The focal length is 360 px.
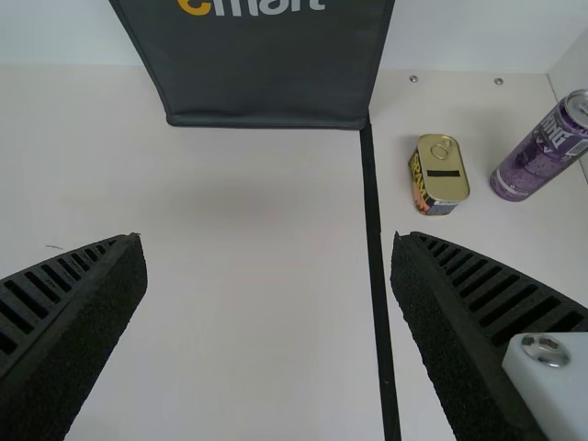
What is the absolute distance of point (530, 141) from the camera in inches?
16.69

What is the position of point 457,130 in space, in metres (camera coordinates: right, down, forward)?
(0.248, -0.137, 0.544)

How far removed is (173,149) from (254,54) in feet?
0.60

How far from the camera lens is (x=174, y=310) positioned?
0.42m

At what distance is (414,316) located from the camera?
96 mm

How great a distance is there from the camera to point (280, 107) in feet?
1.68

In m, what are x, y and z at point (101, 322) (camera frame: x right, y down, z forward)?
(-0.047, 0.025, 0.086)

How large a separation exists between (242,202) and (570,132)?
383 millimetres

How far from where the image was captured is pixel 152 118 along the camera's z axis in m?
0.54

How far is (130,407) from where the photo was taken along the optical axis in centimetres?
38.0

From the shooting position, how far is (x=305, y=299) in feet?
1.42

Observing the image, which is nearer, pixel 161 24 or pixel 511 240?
pixel 161 24

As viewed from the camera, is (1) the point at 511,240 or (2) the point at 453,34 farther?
(2) the point at 453,34

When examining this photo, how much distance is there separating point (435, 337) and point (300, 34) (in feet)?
1.31

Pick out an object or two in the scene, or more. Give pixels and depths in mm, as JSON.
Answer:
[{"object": "small can", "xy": [440, 175], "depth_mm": 460}, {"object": "purple can", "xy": [542, 151], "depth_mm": 410}]

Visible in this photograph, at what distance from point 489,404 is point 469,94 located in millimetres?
617

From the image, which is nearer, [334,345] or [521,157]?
[334,345]

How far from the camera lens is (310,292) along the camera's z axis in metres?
0.43
